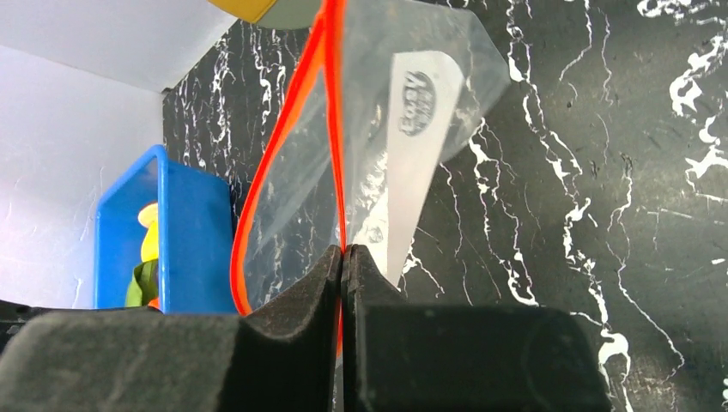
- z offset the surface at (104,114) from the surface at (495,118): 454 mm.
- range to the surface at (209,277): 539 mm.
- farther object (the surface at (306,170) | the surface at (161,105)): The surface at (161,105).
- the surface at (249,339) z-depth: 41 mm.
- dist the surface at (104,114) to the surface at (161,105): 132 mm.
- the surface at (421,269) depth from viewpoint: 375 mm.
